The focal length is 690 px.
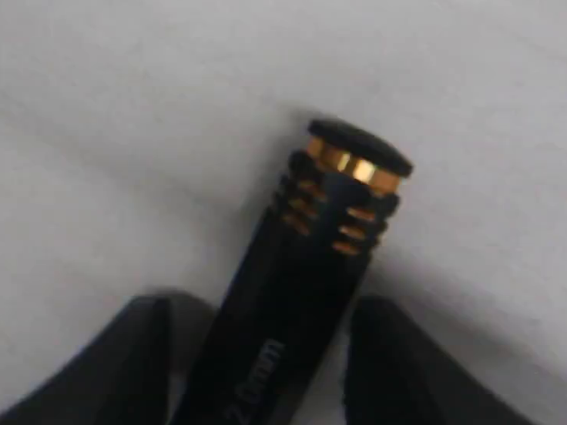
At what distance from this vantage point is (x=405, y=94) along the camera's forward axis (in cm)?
11.0

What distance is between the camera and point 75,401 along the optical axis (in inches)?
3.14

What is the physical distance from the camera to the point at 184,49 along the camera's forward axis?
110mm

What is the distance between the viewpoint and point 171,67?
111 mm

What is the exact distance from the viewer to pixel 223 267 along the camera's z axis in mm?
116

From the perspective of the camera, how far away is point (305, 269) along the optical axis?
0.330 ft

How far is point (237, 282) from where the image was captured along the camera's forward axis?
107mm

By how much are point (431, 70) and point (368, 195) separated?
2.5 centimetres

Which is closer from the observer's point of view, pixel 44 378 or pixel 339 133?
pixel 339 133

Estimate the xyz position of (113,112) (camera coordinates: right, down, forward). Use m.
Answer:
(-0.028, -0.016, 0.112)

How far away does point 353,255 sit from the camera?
102 mm

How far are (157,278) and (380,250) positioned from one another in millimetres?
38

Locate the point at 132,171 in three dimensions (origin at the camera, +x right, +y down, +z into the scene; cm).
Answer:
(-2.5, -0.7, 11.4)

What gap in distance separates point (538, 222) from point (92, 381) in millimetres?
72

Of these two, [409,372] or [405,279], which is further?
[405,279]

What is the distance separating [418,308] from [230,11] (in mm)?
57

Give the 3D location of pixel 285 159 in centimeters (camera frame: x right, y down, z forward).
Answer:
(0.0, -0.9, 11.2)

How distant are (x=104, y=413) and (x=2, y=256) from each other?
5.1cm

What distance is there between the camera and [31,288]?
117 millimetres

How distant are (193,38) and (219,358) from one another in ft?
0.167
